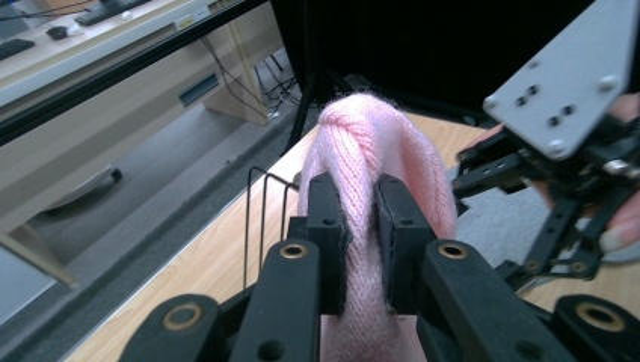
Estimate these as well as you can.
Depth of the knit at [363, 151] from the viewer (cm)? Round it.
11 cm
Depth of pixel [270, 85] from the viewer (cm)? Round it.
214 cm
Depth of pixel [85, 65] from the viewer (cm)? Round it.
109 cm
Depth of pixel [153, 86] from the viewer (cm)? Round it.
133 cm
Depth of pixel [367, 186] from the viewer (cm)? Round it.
10 cm
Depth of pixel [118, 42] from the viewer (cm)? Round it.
114 cm
